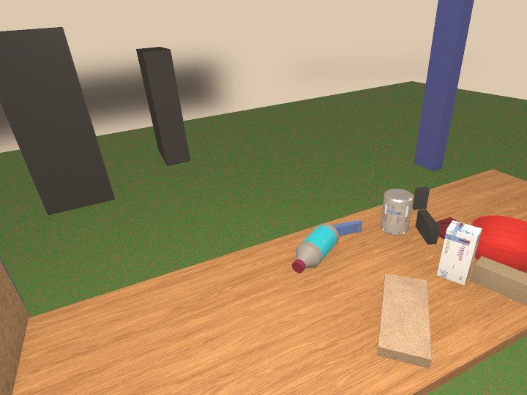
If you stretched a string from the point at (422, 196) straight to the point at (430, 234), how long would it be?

18.5 cm.

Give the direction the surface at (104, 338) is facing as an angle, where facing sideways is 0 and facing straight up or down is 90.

90 degrees.

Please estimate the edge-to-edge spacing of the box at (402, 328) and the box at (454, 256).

6.0 cm.

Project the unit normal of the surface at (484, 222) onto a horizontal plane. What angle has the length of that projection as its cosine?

3 degrees.

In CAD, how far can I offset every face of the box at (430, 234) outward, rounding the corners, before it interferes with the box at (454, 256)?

8.6 cm.

